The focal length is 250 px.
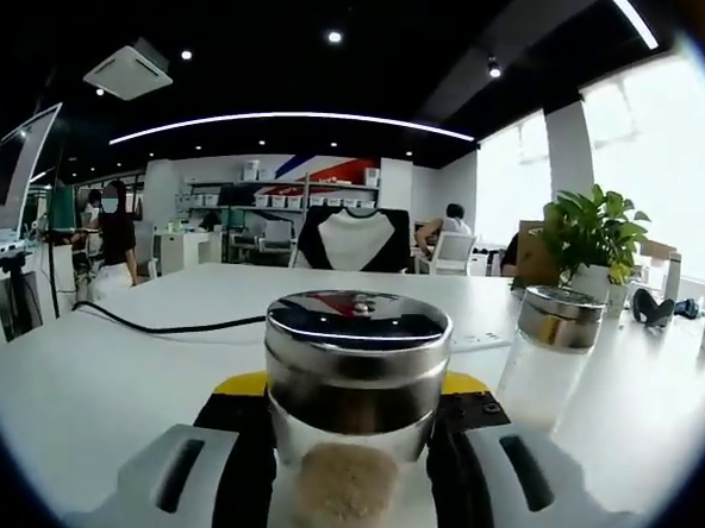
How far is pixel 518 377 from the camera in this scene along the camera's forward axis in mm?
104

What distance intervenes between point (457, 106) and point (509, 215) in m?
1.71

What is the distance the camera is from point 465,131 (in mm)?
3457

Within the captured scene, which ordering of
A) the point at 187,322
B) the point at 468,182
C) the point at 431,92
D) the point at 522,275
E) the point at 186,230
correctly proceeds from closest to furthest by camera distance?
1. the point at 187,322
2. the point at 522,275
3. the point at 431,92
4. the point at 186,230
5. the point at 468,182

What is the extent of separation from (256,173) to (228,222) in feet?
6.26

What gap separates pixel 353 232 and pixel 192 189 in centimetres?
511.5

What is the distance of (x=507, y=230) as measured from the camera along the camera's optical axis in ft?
9.61

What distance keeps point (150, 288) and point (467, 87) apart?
11.495 feet

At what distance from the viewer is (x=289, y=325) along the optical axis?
6.0 centimetres

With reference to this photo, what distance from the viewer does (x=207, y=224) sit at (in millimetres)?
4587

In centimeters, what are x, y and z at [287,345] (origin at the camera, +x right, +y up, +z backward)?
(-1.5, -1.9, -5.6)

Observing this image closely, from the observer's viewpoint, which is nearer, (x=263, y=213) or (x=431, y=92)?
(x=431, y=92)

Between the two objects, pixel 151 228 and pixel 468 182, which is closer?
pixel 151 228

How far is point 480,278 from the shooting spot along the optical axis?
3.018 feet

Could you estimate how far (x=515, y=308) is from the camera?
1.650 feet

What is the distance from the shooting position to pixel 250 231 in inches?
183.20

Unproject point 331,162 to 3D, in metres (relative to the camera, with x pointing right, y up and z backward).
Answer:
(-0.434, 2.118, -4.898)
